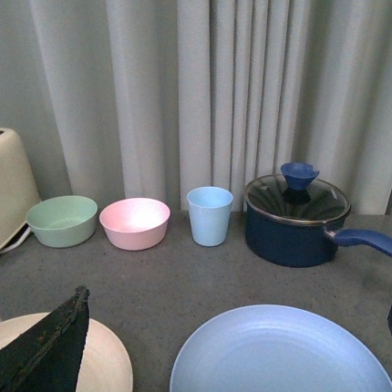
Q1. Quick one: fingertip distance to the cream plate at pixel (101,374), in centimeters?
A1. Roughly 33.3 cm.

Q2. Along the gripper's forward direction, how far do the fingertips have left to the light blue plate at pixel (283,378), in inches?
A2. Around 7.1 in forward.

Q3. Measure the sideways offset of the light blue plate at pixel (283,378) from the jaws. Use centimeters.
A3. About 7.6 cm right.

